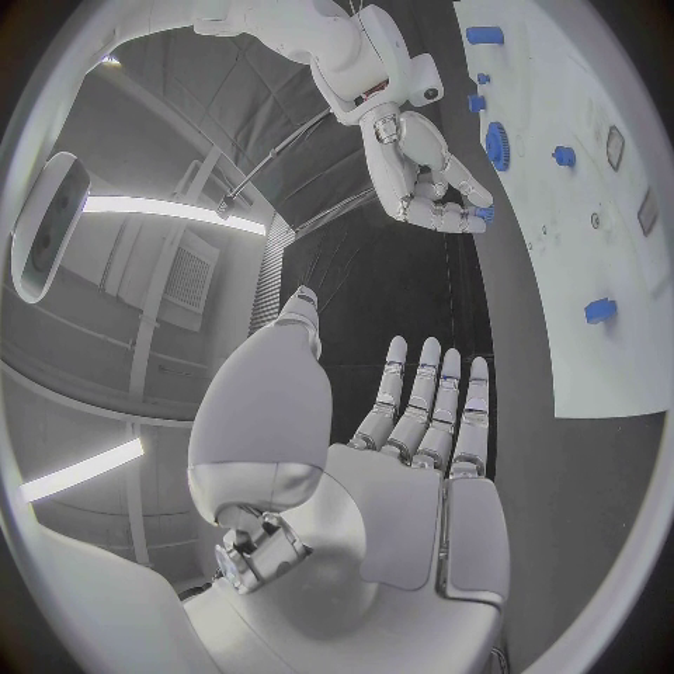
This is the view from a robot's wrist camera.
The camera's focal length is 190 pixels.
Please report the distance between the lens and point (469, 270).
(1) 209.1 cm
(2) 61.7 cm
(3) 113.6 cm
2
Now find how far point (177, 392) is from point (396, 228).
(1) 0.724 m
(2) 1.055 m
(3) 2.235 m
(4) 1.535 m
3
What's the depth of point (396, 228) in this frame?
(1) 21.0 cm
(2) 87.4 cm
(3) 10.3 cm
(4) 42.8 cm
2
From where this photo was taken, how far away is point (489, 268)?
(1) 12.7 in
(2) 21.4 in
1
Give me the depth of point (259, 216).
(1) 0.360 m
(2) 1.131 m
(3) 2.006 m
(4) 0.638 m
3
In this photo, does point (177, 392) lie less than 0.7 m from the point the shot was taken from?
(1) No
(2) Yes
1
